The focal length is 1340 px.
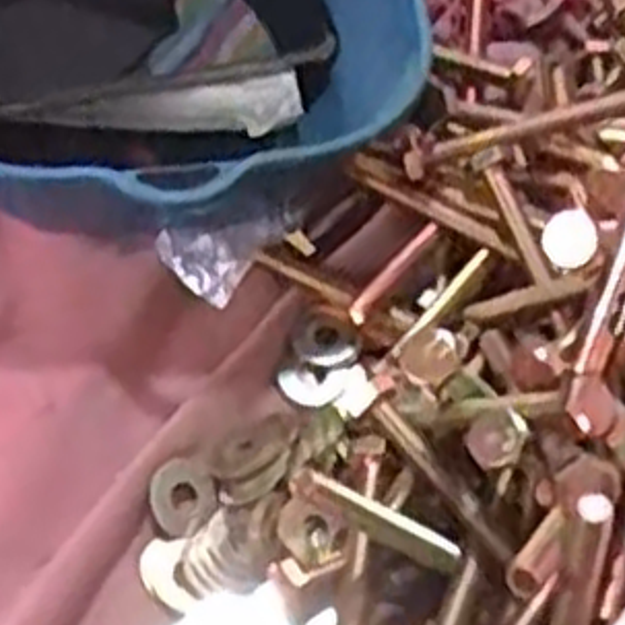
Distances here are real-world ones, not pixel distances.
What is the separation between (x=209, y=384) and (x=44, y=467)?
6.2 centimetres

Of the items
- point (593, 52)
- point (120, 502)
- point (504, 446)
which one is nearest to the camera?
point (504, 446)

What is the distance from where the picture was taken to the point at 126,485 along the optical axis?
0.435 meters

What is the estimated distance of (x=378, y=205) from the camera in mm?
517

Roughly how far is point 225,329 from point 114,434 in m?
0.061

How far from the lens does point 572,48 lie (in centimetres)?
56.6

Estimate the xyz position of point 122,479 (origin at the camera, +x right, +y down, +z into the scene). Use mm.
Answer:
(-61, 54, 434)

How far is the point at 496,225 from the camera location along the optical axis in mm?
483

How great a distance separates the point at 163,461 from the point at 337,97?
15.5 cm

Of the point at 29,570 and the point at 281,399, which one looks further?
the point at 281,399

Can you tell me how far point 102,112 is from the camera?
1.539 feet

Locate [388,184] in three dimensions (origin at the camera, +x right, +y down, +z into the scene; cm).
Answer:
(2.7, -4.6, 48.4)

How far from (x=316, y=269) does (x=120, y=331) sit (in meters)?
0.076

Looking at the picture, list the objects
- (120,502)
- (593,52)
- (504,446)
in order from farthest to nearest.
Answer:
(593,52) > (120,502) > (504,446)

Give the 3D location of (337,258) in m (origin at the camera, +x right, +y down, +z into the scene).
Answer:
(0.009, -0.020, 0.492)

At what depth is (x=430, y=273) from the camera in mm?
489

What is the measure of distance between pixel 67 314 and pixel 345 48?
0.148 m

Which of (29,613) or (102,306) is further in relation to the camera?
(102,306)

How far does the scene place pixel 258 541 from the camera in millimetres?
441

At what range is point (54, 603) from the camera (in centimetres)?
42.1

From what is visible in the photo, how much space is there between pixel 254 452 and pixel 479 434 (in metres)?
0.082

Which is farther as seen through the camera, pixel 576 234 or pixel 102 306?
pixel 102 306

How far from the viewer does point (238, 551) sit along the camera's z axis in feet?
1.447
